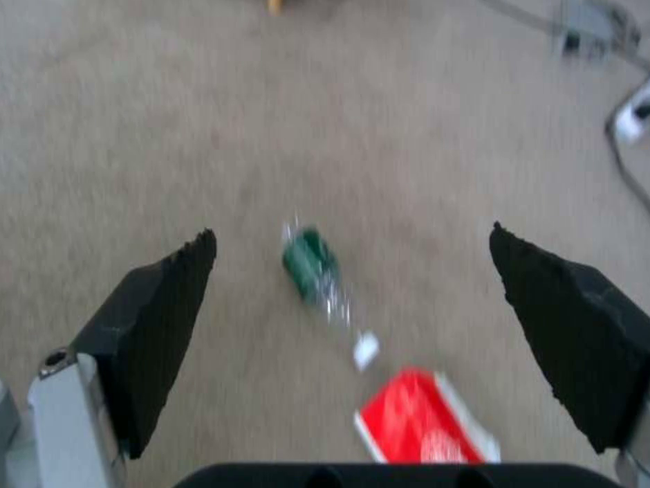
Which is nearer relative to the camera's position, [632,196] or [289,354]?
[289,354]

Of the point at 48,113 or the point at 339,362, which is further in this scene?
the point at 48,113

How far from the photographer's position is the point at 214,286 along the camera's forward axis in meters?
0.461

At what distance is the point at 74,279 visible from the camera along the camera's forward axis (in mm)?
446

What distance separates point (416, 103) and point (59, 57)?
0.743 meters

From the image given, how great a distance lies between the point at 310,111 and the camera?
0.684 metres

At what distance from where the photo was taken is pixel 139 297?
0.084 m

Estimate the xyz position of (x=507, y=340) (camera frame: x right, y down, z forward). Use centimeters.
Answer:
(25.5, 10.2, 46.9)

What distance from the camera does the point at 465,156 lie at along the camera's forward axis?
2.179 feet

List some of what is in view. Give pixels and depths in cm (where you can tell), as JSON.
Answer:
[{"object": "flat red packet", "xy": [420, 427], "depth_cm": 36.3}, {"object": "green-labelled clear bottle", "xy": [317, 271]}]

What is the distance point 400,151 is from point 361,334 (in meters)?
0.316

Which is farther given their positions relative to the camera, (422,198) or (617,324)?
(422,198)

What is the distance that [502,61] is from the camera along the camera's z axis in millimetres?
875

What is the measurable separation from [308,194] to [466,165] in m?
0.317

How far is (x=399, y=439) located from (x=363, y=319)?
13.0 cm

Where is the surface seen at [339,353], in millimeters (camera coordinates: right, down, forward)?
(19, 105, 434)

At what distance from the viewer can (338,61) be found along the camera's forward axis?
0.789m

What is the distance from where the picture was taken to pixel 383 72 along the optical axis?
786 millimetres
